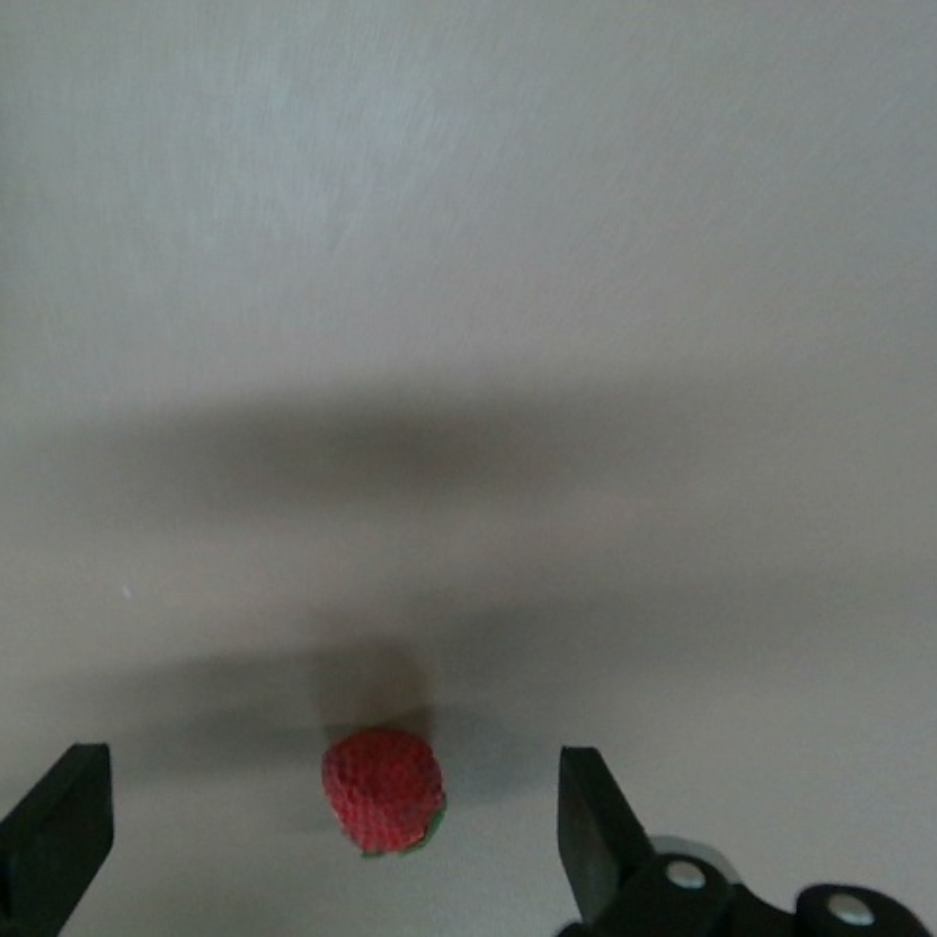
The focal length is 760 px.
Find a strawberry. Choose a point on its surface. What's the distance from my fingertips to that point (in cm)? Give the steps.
Where the fingertips would meet: at (337, 763), depth: about 16.4 cm
Strawberry: at (381, 775), depth: about 19.5 cm
Forward = object depth - fingertip depth = 19.5 - 16.4 = 3.1 cm
Right of the fingertips: about 1.0 cm
Down from the fingertips: about 1.5 cm
Straight-line distance = sqrt(forward^2 + right^2 + down^2) = sqrt(3.1^2 + 1.0^2 + 1.5^2) = 3.6 cm
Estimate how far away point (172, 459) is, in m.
0.193
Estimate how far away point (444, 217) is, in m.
0.180
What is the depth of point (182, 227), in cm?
18.0
